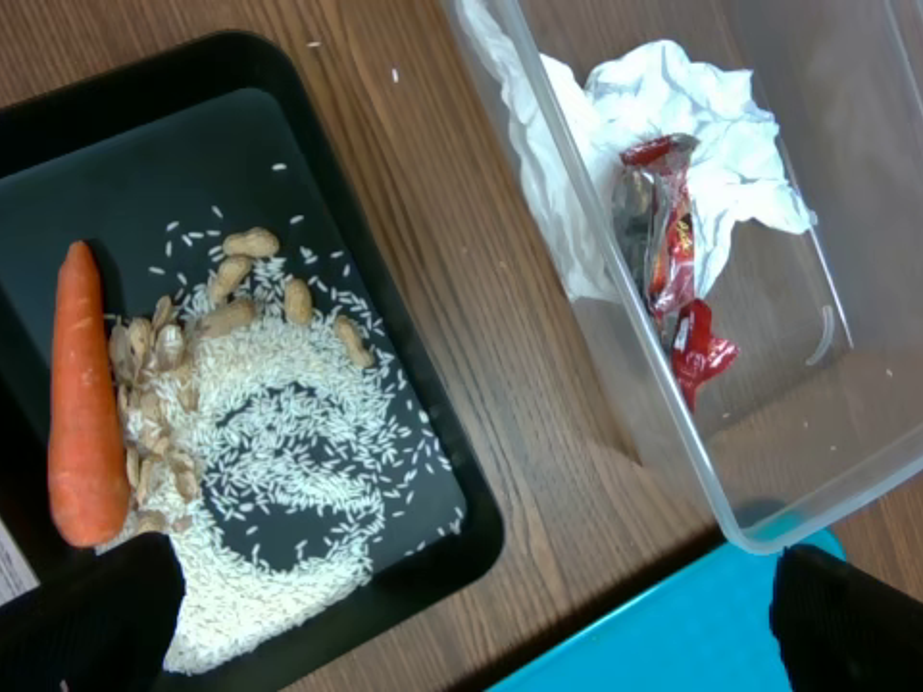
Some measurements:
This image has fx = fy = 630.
**Which way, and how far, should the hand shift sideways to be centered on the carrot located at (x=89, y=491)?**
16.9 cm to the left, roughly.

**How far away does the carrot sit from the point where this was shot?**
Depth: 26.8 cm.

